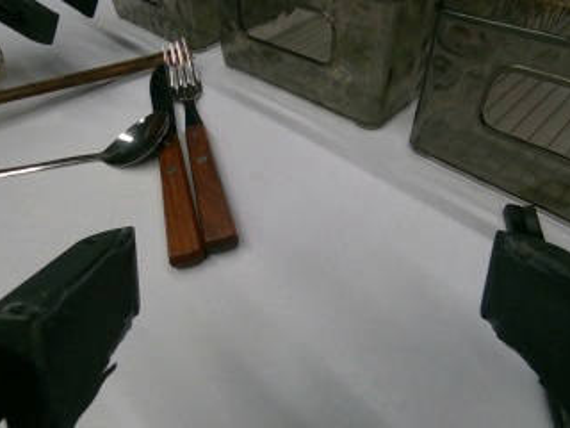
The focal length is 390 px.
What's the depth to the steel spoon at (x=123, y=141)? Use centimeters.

23.0 cm

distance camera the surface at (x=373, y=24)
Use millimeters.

198 mm

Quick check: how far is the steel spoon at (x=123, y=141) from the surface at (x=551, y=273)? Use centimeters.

22.1 cm

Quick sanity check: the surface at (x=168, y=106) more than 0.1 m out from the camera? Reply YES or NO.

YES

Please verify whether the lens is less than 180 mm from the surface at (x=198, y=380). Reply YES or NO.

YES

